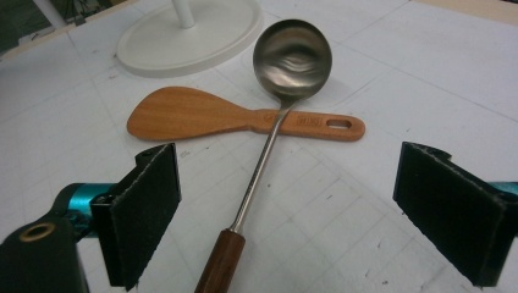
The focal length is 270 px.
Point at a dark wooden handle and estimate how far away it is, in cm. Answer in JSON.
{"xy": [224, 259], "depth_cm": 15.2}
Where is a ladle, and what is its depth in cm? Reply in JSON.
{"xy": [292, 51], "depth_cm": 22.9}
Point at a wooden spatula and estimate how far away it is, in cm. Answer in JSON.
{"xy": [180, 112], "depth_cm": 25.9}
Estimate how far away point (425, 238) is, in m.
0.158
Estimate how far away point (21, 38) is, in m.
1.920
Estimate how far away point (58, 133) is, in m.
0.284
